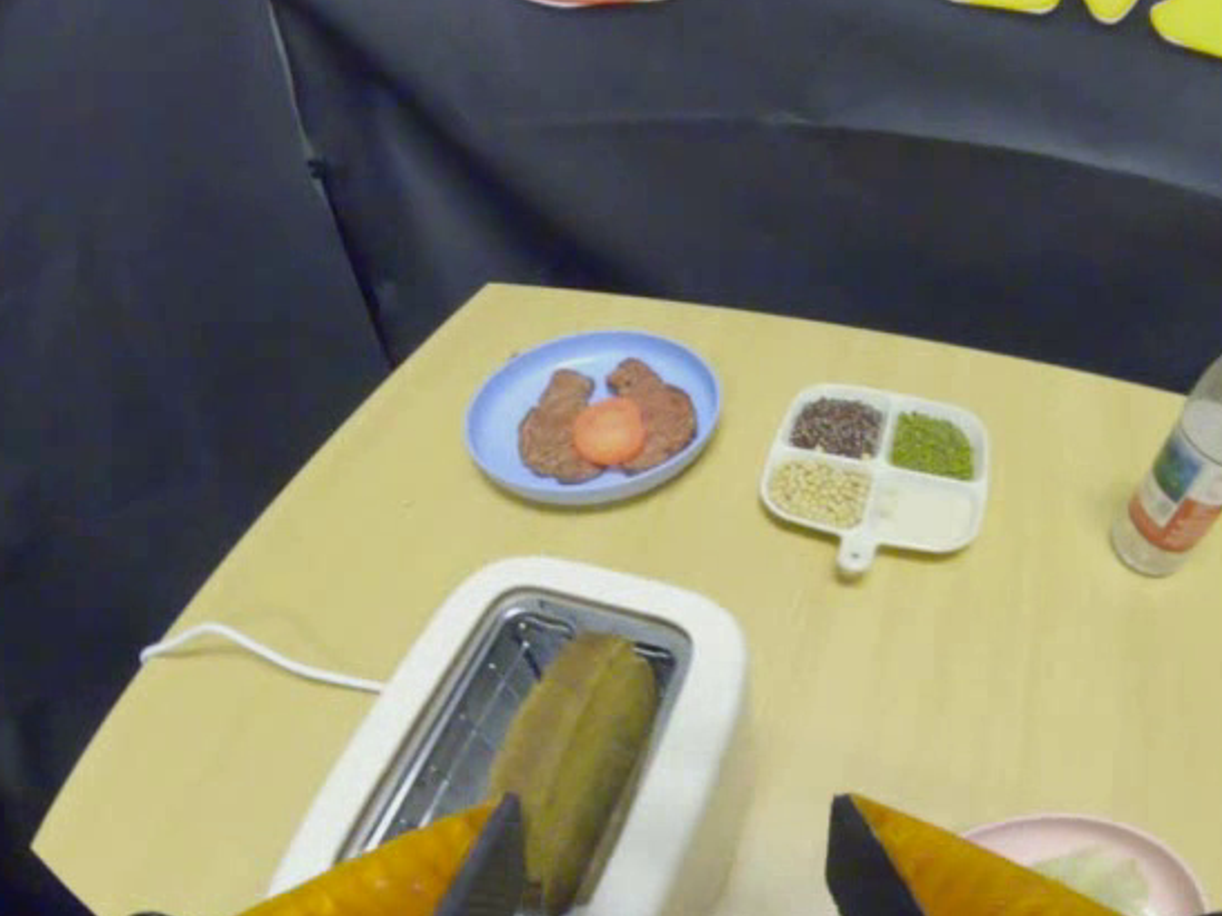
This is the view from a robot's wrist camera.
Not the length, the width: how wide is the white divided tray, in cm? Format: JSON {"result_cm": 16.1}
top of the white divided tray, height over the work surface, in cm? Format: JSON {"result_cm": 2.1}
